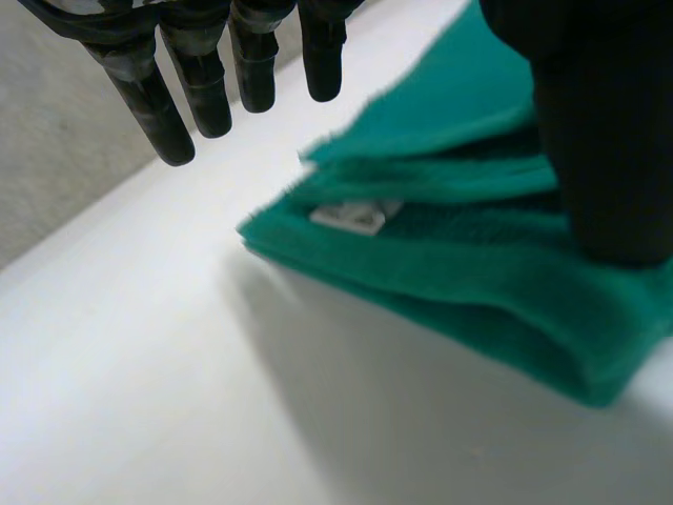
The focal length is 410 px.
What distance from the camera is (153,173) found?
0.548 m

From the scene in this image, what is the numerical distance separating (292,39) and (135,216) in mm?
397

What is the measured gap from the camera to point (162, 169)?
538mm

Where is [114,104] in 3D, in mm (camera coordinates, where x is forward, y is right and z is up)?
(568, -310, 210)

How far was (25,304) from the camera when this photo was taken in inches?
15.20

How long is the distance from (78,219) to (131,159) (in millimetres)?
113

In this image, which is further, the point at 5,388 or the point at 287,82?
the point at 287,82

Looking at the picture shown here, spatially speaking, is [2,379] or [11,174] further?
[11,174]

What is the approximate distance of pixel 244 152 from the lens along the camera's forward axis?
0.428 meters

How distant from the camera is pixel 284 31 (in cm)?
63.8

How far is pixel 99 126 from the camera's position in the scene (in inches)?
22.38

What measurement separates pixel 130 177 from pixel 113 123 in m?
0.077

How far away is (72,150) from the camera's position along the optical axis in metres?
0.563

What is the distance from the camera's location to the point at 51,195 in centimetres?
56.8

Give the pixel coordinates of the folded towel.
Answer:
(473, 263)

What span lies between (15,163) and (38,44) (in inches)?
6.05

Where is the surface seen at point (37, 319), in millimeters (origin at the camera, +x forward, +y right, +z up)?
(341, -250, -53)
